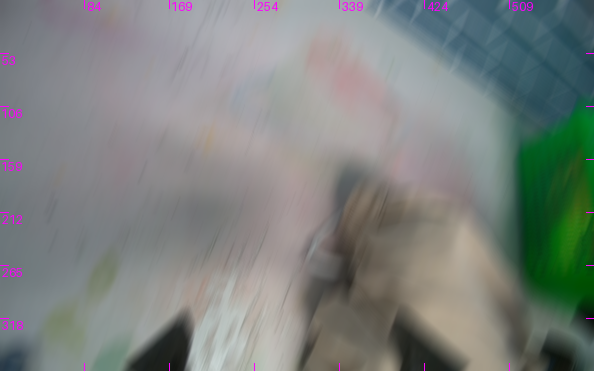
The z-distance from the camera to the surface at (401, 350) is 7.9cm.
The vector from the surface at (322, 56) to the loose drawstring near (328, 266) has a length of 26.3cm.
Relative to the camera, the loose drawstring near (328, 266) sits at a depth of 22.2cm.
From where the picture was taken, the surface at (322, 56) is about 30.8cm away.
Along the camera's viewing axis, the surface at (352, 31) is 35.5cm out.
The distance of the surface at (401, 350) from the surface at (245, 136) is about 20.5cm.
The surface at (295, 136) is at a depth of 25.1cm.
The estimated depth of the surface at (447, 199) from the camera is 34.7cm.
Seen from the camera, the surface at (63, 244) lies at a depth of 14.1cm.
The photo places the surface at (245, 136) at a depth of 22.5cm.
